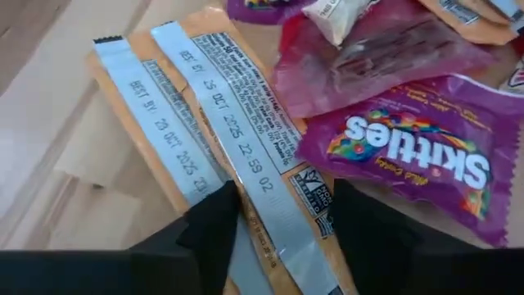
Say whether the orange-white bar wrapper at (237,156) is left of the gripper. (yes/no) Yes.
